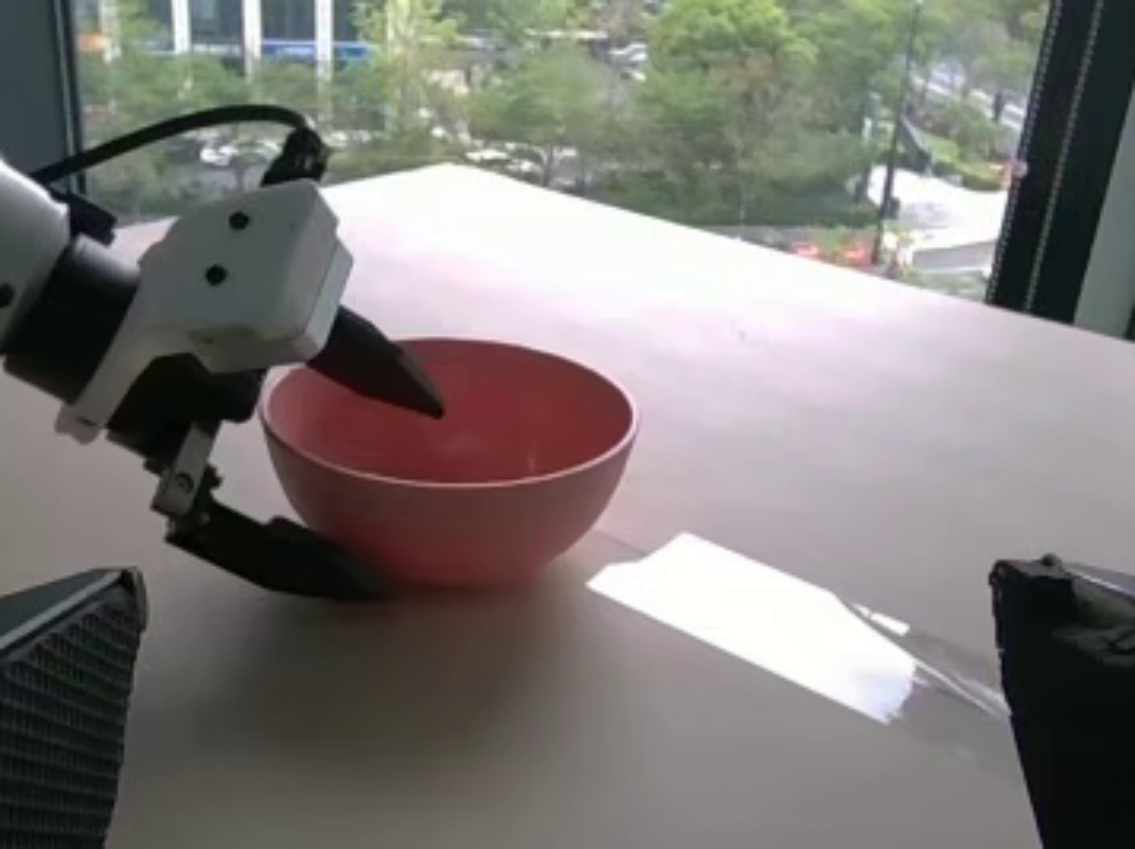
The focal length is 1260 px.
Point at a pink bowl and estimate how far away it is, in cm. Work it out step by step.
Location: (484, 494)
Edge pixels: (275, 464), (624, 464)
Size in pixels = 624 - 275 = 349 px
Actual size ≈ 11.5 cm
Depth = focal length · actual size / size in pixels = 1260 · 11.5 / 349 = 41.5 cm
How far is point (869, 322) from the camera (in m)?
0.705
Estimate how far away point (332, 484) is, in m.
0.397
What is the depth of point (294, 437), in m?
0.447
